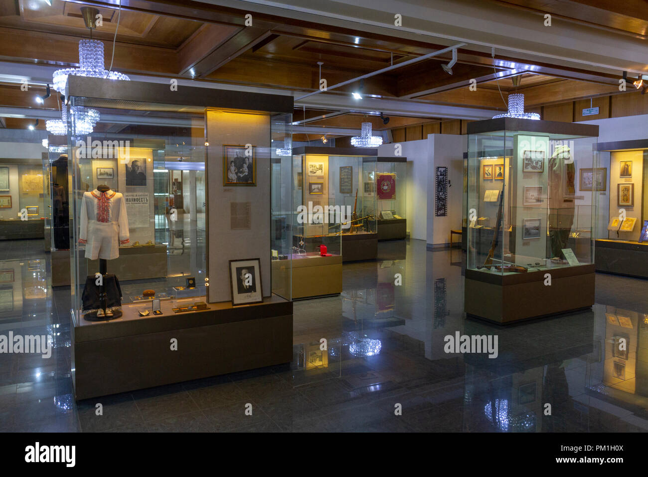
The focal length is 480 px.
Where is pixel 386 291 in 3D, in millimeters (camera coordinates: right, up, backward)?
(1100, -933, -8508)

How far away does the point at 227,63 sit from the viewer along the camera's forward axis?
7352mm

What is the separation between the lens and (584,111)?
1120 centimetres

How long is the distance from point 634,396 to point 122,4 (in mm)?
5828

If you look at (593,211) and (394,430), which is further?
(593,211)

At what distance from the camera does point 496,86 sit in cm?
1103

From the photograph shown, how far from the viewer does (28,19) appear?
6.16 metres

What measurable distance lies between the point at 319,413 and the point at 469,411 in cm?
121

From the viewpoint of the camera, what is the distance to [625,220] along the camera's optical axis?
33.5 feet

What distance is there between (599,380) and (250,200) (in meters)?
3.74

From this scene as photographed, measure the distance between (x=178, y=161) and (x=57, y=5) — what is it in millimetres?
2923

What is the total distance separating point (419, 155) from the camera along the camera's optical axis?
15.9m

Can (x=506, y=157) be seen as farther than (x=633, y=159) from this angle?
No

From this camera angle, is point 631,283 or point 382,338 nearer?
point 382,338

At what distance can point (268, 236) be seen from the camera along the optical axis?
4973 millimetres

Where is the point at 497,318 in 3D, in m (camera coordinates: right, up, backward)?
(2.26, -1.04, -6.31)

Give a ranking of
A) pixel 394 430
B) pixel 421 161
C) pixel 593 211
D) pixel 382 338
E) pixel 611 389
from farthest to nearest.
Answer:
pixel 421 161 → pixel 593 211 → pixel 382 338 → pixel 611 389 → pixel 394 430

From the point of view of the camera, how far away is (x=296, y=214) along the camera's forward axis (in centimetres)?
905

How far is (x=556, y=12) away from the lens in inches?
209

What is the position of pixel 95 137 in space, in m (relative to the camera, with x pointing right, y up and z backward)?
(-1.96, 0.86, -4.16)

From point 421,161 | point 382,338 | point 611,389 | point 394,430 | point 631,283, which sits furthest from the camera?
point 421,161

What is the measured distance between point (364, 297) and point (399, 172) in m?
9.01
